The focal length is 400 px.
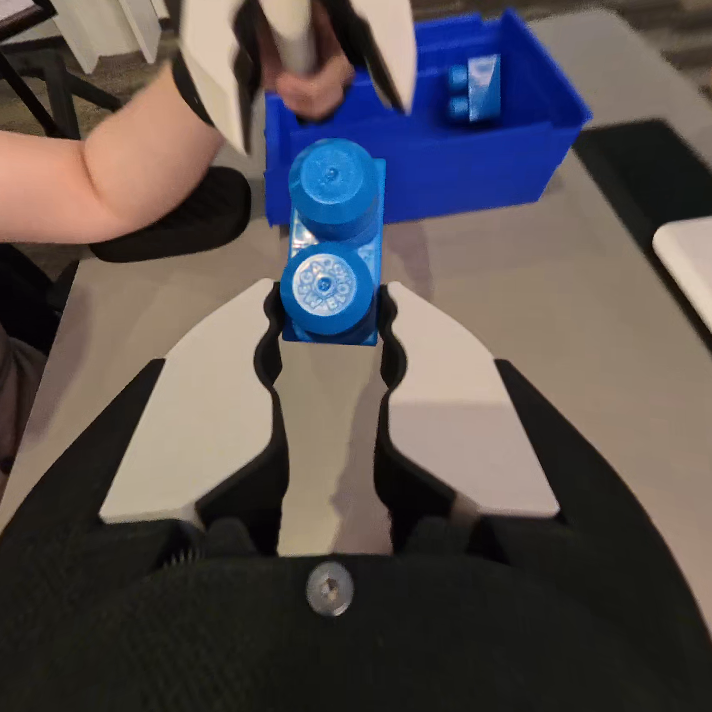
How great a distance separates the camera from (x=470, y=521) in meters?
0.068

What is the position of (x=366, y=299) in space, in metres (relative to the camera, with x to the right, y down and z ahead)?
(0.003, -0.017, 0.113)

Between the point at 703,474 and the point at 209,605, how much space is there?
36.4cm

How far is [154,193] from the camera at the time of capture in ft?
1.178

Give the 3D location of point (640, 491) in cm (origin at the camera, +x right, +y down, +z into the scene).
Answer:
(19.5, 8.9, 30.2)

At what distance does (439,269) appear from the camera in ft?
1.286

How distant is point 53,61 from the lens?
115.0 cm

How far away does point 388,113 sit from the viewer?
49.6 cm

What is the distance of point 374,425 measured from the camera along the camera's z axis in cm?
33.2

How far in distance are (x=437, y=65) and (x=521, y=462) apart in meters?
0.534

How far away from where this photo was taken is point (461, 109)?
1.479 ft

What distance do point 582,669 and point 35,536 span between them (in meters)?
0.073

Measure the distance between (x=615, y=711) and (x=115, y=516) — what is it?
0.218ft

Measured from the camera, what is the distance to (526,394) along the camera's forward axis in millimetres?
88

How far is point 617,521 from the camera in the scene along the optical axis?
6.7cm

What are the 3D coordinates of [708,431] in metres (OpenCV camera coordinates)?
(0.255, 0.051, 0.316)
